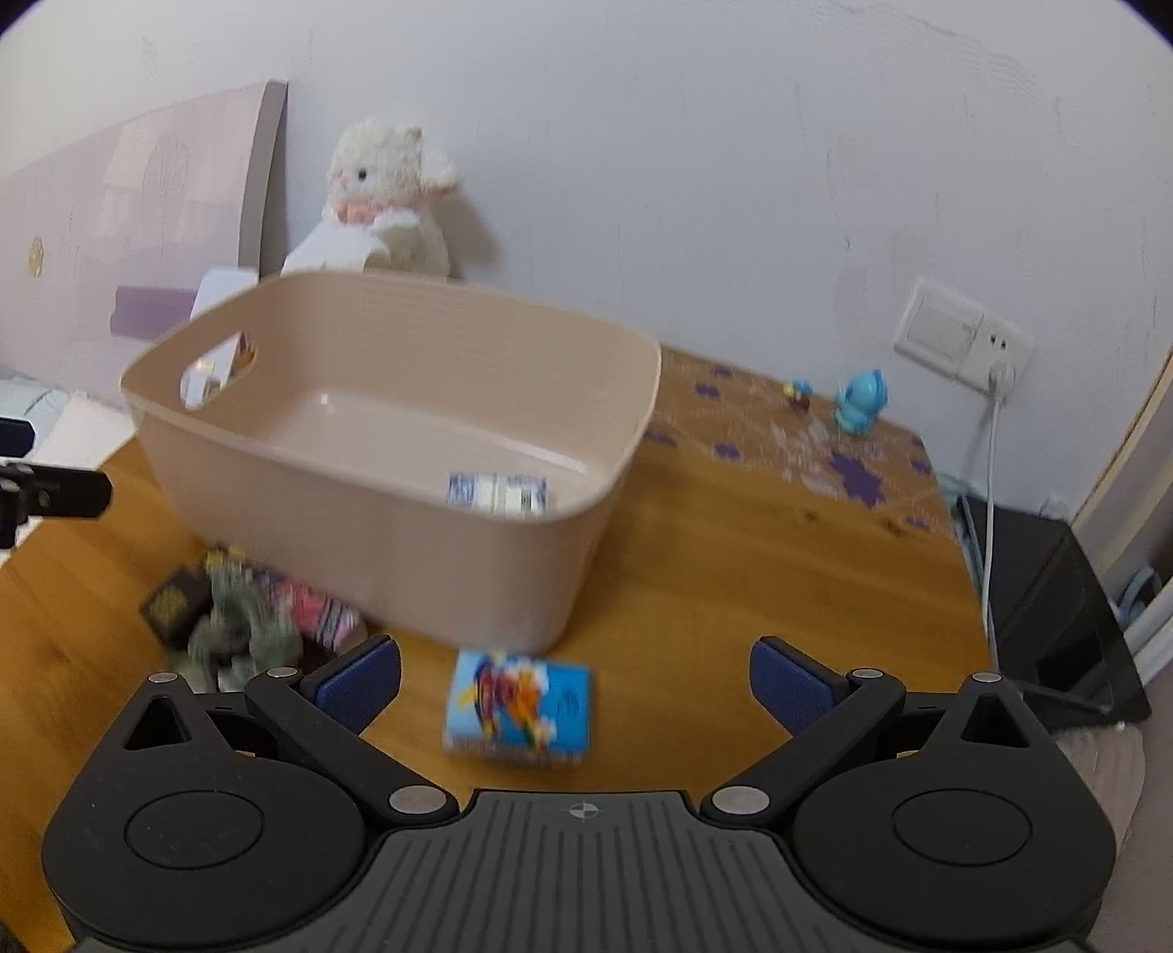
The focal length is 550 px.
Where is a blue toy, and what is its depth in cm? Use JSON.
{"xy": [862, 400], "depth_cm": 51.0}
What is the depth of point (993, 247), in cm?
41.2
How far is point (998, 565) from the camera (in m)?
0.520
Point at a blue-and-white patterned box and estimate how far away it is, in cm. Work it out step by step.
Position in the image: (497, 493)
Edge pixels: (446, 493), (548, 495)
Span in pixels = sqrt((548 - 446)^2 + (495 - 493)^2) = 102 px
Actual span ≈ 6.4 cm
Distance = focal length * actual span / span in pixels = 550 * 6.4 / 102 = 34.5 cm
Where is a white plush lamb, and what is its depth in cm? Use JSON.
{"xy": [382, 199], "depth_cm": 45.7}
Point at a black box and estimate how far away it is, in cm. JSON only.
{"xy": [171, 607], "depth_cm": 22.8}
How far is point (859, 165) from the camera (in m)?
0.414
